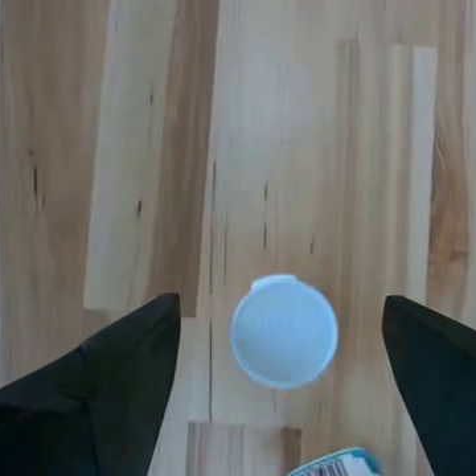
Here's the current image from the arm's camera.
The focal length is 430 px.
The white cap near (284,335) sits 0.6 centimetres from the gripper's fingertips.
